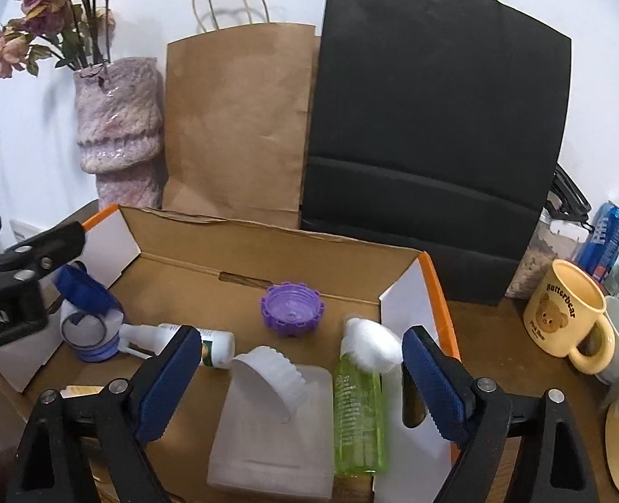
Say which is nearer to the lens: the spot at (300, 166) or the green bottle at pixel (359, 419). The green bottle at pixel (359, 419).
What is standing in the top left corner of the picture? A vase of flowers
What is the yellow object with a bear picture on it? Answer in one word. Mug
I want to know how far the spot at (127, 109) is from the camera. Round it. 0.25 meters.
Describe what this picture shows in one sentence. An open cardboard box holding bottles, lids and other small containers sits on a wooden table, with gripper fingers in the foreground and paper bags, a vase of flowers and a mug around it.
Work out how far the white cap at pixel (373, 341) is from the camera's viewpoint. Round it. 0.18 meters.
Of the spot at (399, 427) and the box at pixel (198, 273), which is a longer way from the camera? The box at pixel (198, 273).
